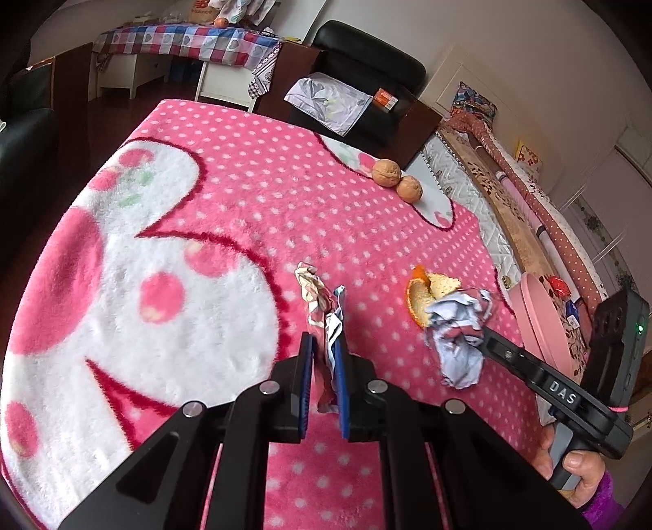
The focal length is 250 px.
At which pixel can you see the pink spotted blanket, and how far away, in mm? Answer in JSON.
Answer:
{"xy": [245, 196], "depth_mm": 188}

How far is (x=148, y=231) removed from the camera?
5.28 inches

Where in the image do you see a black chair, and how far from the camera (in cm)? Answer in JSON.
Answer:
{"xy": [367, 82], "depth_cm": 121.3}

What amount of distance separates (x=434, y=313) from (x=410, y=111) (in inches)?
50.68

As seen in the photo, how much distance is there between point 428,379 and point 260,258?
6.00 inches

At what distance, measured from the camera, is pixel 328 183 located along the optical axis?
24.6 centimetres

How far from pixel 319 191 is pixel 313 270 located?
4.75 inches

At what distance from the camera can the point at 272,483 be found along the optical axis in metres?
0.092

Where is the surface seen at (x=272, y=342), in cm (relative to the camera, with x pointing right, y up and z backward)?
(-3.0, -3.7, -13.7)

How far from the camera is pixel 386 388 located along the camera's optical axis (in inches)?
2.96

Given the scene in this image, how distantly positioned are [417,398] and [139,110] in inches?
67.15

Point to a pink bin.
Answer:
[538, 318]

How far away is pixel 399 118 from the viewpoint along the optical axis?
1.124 meters

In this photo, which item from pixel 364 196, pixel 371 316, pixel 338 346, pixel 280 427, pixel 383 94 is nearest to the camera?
pixel 280 427

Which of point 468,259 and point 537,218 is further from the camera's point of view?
point 537,218

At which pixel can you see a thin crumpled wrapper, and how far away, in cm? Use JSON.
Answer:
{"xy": [316, 294], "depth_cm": 12.8}

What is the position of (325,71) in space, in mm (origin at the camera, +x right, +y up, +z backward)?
(8, 1256, -1160)

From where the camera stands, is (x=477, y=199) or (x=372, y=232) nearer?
(x=372, y=232)

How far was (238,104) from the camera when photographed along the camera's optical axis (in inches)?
43.58

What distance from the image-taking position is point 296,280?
167 mm

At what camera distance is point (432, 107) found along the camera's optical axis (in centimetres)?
140.2
